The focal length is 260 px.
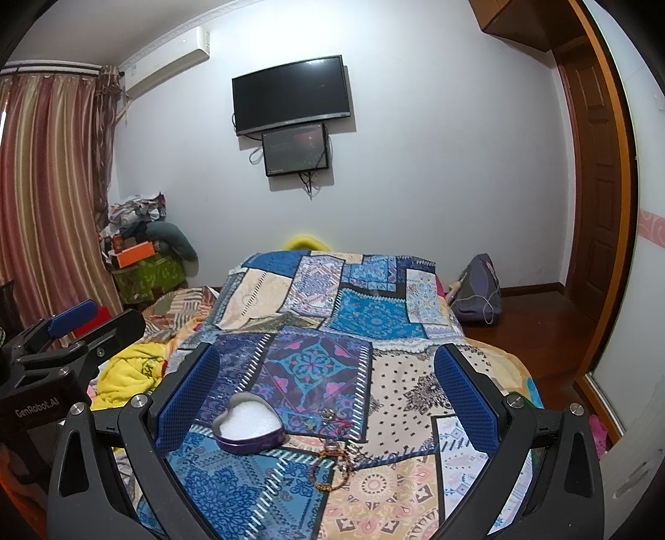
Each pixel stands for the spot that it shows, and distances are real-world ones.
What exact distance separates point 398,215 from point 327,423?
1.412m

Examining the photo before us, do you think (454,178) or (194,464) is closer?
(194,464)

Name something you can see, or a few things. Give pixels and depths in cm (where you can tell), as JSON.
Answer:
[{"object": "bag", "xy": [478, 291], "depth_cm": 133.7}, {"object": "beaded bracelet", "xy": [328, 474]}, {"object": "yellow blanket", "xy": [129, 370], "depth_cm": 50.7}, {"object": "patchwork bedspread", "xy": [366, 308], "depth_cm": 78.3}, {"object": "purple heart-shaped tin", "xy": [248, 429], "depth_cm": 29.1}]

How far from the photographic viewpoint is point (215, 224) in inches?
67.44

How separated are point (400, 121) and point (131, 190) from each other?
2194 millimetres

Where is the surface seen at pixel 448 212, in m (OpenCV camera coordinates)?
(0.793, -0.397, 1.474)

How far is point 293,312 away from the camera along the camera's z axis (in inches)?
28.81

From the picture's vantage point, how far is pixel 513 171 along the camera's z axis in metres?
1.285

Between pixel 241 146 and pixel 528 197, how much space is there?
6.644 ft

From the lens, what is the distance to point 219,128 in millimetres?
1461

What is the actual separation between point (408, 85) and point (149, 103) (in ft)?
6.644

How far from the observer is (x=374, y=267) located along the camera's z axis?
911mm

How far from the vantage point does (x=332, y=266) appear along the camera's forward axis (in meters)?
0.941

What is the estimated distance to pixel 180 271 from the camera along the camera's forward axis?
1.784m

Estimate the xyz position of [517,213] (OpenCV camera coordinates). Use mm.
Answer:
(1347, -427, 1383)

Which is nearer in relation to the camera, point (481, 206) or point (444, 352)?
point (444, 352)

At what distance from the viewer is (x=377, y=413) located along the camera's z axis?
0.347 meters

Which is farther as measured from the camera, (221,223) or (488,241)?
(221,223)
